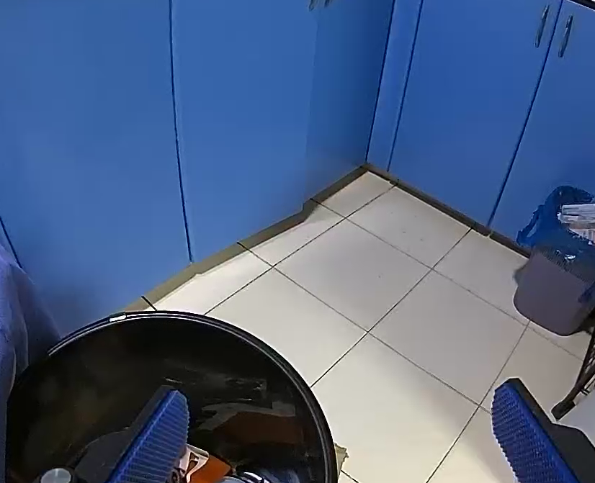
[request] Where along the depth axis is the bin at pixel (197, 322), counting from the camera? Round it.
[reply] around 30 centimeters
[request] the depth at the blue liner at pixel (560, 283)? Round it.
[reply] around 91 centimeters
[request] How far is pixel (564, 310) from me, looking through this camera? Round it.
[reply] around 94 centimeters
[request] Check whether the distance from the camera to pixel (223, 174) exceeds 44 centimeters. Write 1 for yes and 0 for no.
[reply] 1
